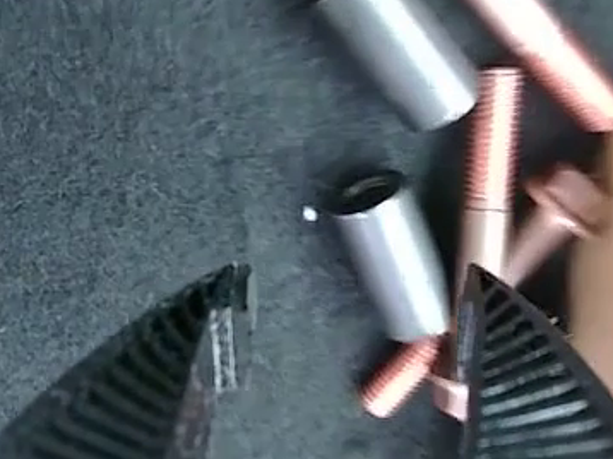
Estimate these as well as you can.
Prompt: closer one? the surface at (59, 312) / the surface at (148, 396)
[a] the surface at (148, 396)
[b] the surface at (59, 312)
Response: [a]

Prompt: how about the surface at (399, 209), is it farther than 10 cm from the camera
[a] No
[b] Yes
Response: [b]

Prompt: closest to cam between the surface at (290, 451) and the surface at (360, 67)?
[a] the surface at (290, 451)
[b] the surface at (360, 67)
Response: [b]

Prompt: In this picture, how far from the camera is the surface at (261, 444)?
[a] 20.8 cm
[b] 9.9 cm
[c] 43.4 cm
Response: [a]

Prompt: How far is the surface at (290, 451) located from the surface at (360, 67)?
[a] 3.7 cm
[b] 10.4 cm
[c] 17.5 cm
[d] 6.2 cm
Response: [b]

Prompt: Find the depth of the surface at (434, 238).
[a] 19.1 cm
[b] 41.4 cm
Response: [a]

